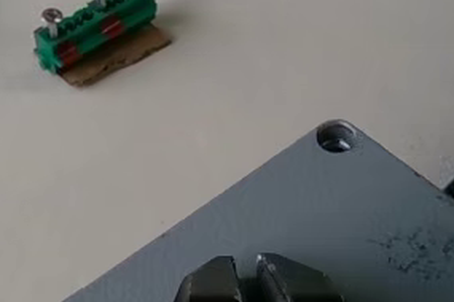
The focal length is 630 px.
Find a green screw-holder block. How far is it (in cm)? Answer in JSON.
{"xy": [94, 26], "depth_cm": 20.6}
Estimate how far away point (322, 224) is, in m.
0.12
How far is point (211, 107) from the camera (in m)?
0.21
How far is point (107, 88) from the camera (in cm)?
21.0
